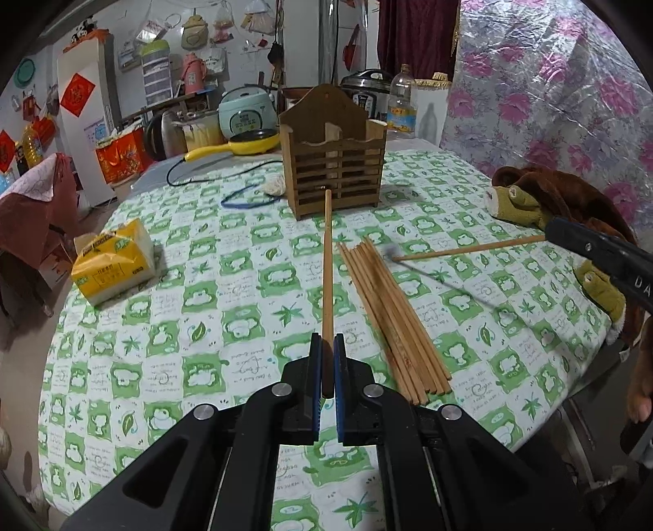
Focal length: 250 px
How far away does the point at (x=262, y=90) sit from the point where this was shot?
71.6 cm
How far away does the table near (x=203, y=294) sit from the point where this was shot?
26.4 cm
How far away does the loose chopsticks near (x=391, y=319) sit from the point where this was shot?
24.3 cm
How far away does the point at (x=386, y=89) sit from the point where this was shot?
76.8 cm
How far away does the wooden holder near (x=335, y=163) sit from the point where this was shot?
32.9 cm
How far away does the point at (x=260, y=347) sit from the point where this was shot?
22.3 cm
